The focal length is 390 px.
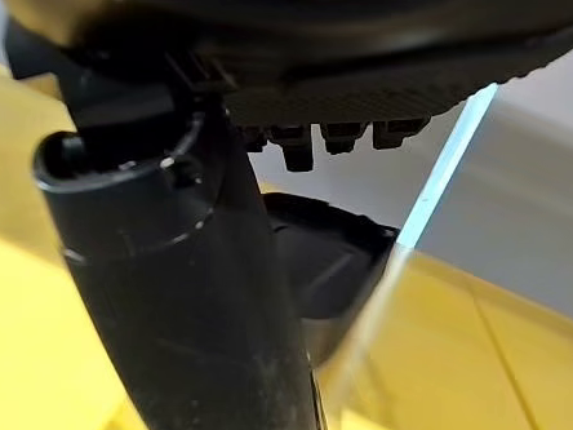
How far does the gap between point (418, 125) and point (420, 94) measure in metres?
0.027

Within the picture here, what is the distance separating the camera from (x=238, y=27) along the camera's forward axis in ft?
0.168

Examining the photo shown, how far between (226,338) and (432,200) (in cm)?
70.1

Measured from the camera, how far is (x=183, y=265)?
6.0 centimetres

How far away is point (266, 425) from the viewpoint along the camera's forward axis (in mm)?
80

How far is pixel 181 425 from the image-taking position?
2.98 inches

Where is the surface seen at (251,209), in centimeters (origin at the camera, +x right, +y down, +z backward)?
(-0.6, -0.1, -6.7)

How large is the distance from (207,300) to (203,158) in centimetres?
2.3

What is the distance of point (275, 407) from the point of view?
7.8 centimetres

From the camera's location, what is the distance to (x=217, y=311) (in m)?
0.065

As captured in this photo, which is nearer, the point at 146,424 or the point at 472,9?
the point at 472,9

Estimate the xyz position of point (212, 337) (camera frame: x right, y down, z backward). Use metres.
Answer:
(-0.013, 0.021, -0.067)

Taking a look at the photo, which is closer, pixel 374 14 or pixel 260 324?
pixel 374 14

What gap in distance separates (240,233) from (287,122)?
25 millimetres

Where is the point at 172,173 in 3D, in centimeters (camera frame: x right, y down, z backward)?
(-1.6, -0.6, -5.7)

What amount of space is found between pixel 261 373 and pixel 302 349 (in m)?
0.013

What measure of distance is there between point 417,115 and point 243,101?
34mm

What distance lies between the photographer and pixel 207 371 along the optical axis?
7.0cm

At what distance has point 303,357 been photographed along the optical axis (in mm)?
83

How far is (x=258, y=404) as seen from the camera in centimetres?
7.6

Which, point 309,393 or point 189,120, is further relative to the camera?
point 309,393
